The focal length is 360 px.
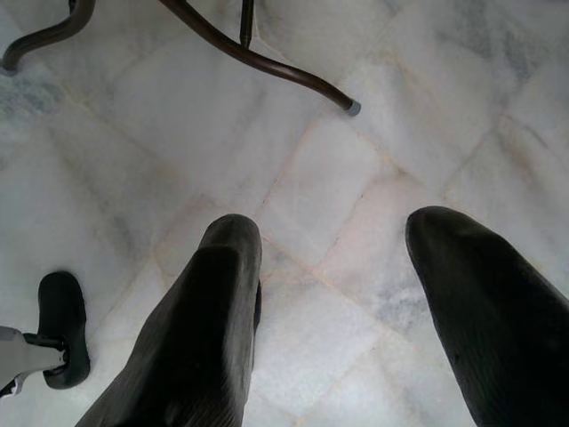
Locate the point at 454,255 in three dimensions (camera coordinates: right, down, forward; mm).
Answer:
(36, 9, 77)

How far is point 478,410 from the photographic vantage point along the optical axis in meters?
0.070

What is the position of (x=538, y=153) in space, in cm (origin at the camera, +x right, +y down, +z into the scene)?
(48.8, -11.6, 68.7)

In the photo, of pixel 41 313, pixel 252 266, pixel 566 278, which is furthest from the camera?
pixel 566 278

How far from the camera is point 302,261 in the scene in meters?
0.652

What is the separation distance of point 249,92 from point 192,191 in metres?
0.210

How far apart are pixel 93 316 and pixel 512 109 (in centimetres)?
86.9

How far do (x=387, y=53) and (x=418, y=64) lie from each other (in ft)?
0.208

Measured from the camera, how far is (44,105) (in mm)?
649

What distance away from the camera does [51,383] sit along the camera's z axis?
1.947ft

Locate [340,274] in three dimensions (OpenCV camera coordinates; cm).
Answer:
(10.2, 11.1, 65.4)

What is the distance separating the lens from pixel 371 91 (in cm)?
67.2

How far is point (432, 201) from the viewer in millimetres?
669

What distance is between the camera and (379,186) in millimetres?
664

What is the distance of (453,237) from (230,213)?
586 mm

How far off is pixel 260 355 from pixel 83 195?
1.411 feet

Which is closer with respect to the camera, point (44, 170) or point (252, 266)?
point (252, 266)

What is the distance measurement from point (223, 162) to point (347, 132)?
235 mm

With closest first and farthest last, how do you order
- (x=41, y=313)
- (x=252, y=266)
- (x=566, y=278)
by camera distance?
(x=252, y=266)
(x=41, y=313)
(x=566, y=278)

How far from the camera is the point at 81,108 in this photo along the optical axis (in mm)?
650

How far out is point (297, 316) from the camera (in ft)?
2.125

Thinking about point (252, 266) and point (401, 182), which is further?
point (401, 182)
